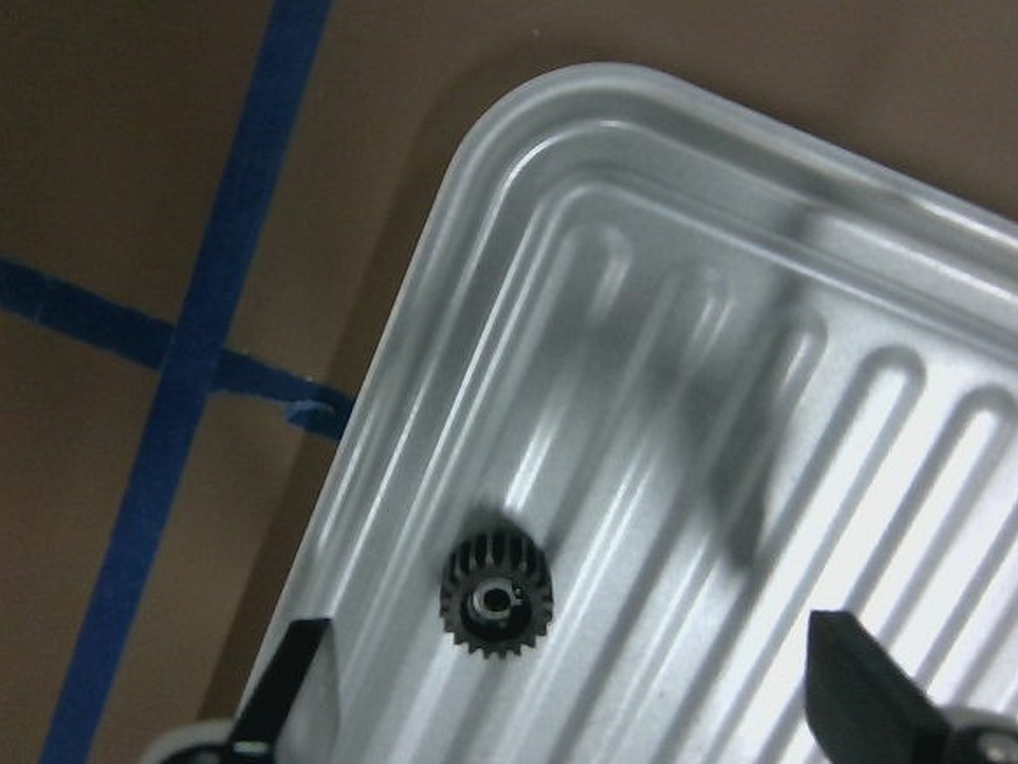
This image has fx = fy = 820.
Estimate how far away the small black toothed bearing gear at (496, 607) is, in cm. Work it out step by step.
True size: about 2.2 cm
Opposite edges: (496, 530), (496, 654)
Size in the image = 654 - 530 = 124 px
Distance = focal length * true size / size in the image = 820 * 2.2 / 124 = 14.5 cm
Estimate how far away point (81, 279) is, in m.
0.154
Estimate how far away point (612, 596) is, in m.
0.159
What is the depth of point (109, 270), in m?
0.153
